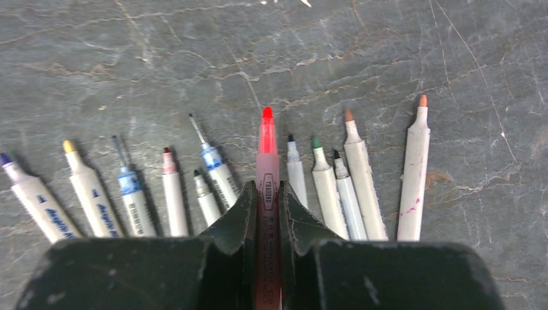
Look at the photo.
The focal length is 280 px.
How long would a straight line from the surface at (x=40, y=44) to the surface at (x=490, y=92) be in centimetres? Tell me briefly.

roughly 27.6 centimetres

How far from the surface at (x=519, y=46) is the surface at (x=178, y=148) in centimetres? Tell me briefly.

About 22.5 centimetres apart.

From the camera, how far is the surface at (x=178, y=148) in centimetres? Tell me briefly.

Roughly 16.7 centimetres from the viewpoint.

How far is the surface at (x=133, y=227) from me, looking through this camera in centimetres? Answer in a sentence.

That's 15.9 centimetres.

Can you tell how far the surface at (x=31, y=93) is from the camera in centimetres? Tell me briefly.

About 16.1 centimetres.

